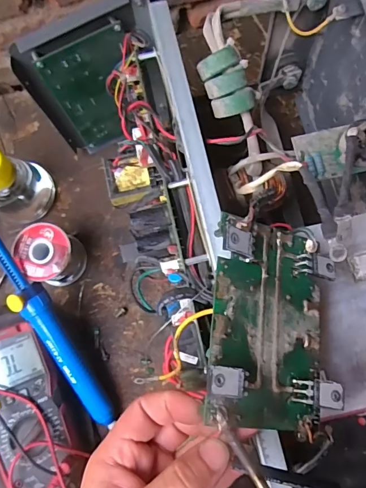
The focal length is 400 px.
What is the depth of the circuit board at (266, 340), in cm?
24.7
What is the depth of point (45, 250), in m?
0.436
